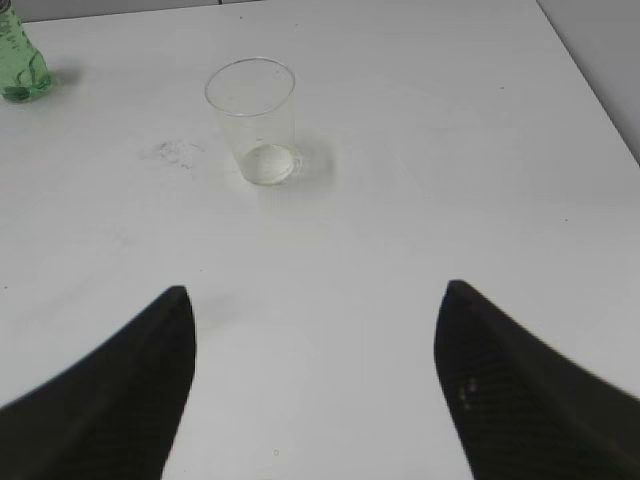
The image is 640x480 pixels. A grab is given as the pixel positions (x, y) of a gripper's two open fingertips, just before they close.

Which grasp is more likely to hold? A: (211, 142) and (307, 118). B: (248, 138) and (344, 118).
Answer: A

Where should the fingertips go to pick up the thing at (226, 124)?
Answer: [[201, 138], [311, 126]]

